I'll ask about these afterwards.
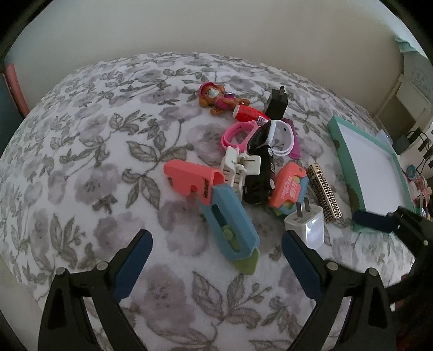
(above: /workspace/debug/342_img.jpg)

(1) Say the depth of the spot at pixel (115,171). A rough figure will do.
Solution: I'd estimate 7 inches.
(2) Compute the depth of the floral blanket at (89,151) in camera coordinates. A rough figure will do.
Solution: 8 inches.
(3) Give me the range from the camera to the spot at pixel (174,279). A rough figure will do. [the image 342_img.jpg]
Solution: Approximately 5 inches.
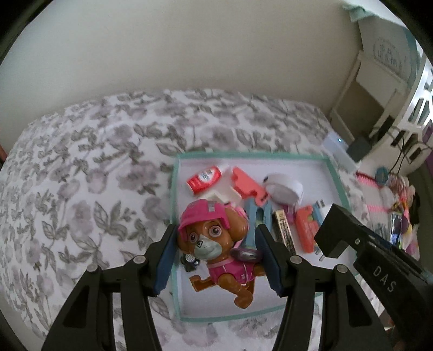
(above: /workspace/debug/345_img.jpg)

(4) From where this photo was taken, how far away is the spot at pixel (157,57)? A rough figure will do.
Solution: Approximately 14 inches.
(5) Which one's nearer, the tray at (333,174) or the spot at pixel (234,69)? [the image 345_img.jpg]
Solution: The tray at (333,174) sits closer.
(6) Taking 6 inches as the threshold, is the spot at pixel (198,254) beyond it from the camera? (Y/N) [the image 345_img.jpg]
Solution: N
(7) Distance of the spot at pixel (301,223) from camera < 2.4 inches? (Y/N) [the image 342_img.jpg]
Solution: N
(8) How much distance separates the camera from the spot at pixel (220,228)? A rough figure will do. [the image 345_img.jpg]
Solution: I'd say 4 inches.
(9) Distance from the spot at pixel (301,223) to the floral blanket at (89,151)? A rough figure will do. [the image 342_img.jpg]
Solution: Somewhere around 11 inches.
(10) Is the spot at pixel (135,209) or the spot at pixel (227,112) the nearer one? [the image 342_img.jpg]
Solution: I'd say the spot at pixel (135,209).
